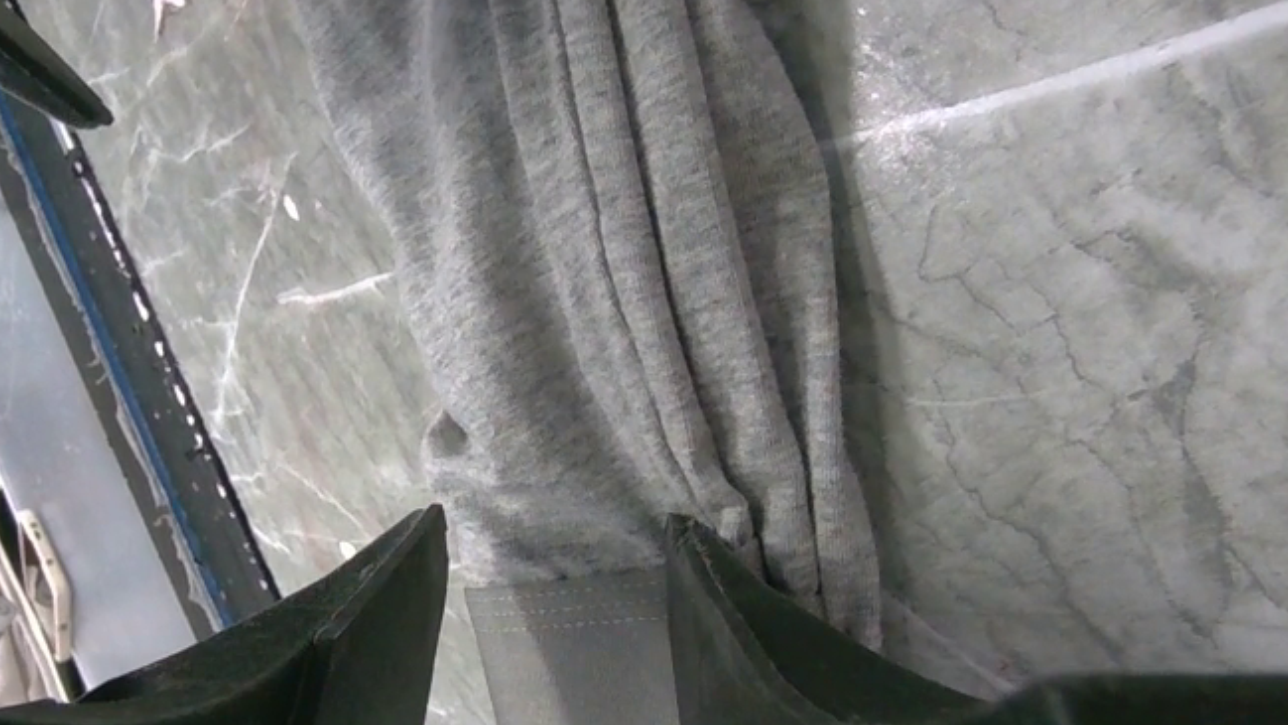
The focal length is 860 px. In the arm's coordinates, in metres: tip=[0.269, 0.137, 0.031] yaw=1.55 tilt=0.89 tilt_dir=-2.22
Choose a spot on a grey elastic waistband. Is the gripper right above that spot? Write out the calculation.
Grey elastic waistband: pixel (572, 636)
Going straight down, the gripper lands at: (566, 526)
Offset right in the picture ≈ 0.002 m
Offset up in the picture ≈ -0.021 m
Picture right, in the arm's axes = (cos(yaw), sin(yaw)) = (cos(1.55), sin(1.55)) = (0.021, 1.000)
Picture up, in the arm's axes = (-sin(yaw), cos(yaw)) = (-1.000, 0.021)
Move = offset right × picture right + offset up × picture up = 0.002 × (0.021, 1.000) + (-0.021) × (-1.000, 0.021) = (0.021, 0.002) m
Goal = tip + move = (0.269, 0.137) + (0.021, 0.002) = (0.290, 0.139) m
Length of the move = √(0.021² + 0.002²) = 0.021 m
Lined up (within 0.02 m)? 0.021 ≥ 0.02, so no
